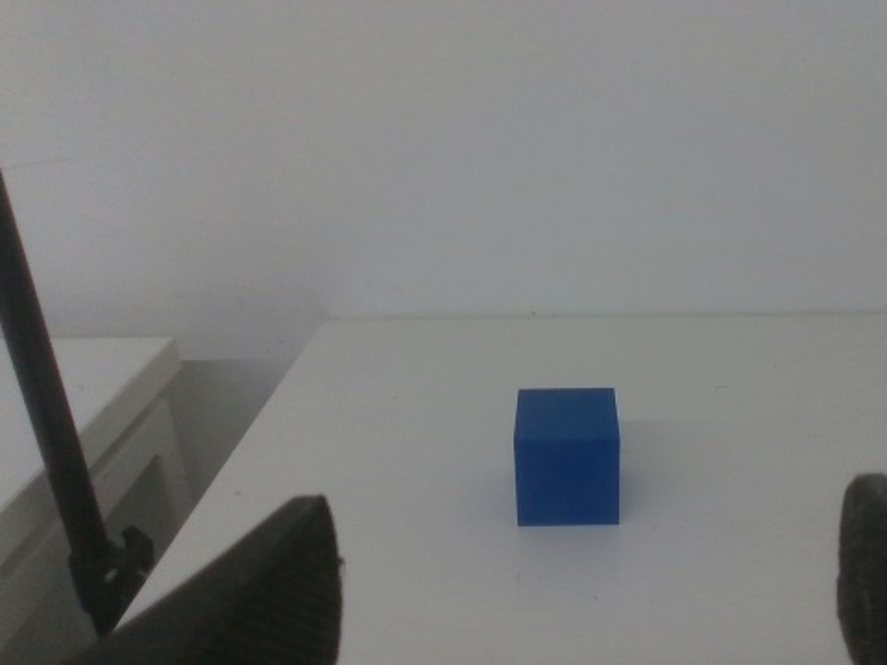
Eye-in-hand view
Prompt: How far in front of the end effector tip, along its axis, is the blue cube? Give it in m.
Response: 0.275 meters

Prompt: how much to nudge the hand left or right for the blue cube
Give it in m.
Response: 0.005 meters left

Prompt: how far do the fingers have to go forward to get to the thin dark rod
Give it in m.
Response: 0.285 meters

Prompt: Tell me the sideways distance I'd have to cover to line up with the thin dark rod. Give it in m.
Response: 0.272 meters left

